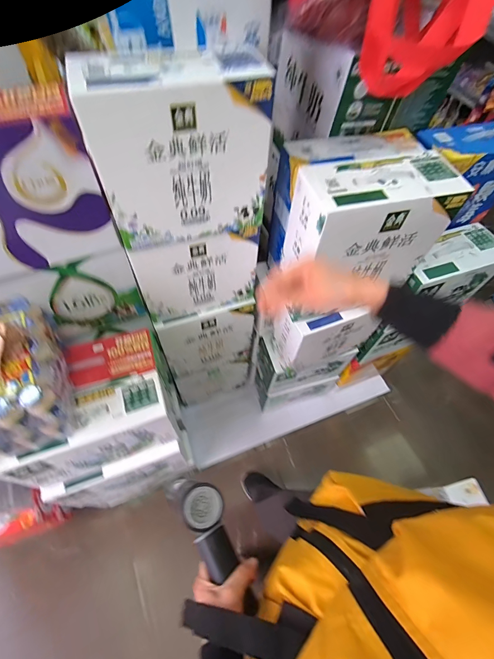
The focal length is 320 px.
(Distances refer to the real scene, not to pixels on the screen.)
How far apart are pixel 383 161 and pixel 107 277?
0.546m

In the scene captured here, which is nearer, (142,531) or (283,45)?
(283,45)

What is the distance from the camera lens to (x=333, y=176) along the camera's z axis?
1.697 ft

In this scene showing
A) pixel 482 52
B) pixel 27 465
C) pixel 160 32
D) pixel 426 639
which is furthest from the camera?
pixel 482 52

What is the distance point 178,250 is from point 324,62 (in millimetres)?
415

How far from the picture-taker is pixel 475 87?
1406 mm

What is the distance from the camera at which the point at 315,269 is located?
0.376 m

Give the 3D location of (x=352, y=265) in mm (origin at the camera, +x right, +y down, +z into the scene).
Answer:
(197, -120, 591)

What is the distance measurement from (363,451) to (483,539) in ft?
4.320

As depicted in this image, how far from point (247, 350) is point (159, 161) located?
0.663 m

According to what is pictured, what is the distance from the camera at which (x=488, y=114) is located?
1.328m

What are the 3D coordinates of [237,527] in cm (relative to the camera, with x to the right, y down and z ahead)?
(-3.3, 70.9, 113.3)

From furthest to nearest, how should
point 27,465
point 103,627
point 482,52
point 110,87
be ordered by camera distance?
point 482,52 > point 103,627 > point 27,465 > point 110,87

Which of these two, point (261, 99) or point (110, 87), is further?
point (261, 99)

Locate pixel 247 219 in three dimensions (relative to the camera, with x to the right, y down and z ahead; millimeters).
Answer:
(1, -209, 601)

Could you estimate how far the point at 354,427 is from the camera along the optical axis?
139.0cm

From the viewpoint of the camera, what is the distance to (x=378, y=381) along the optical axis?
1337 mm

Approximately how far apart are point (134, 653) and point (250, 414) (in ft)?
2.682

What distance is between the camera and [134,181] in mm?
473

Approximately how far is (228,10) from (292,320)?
20.78 inches

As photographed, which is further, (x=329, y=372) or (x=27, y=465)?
(x=329, y=372)

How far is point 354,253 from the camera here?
56.7 cm

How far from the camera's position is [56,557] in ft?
3.524
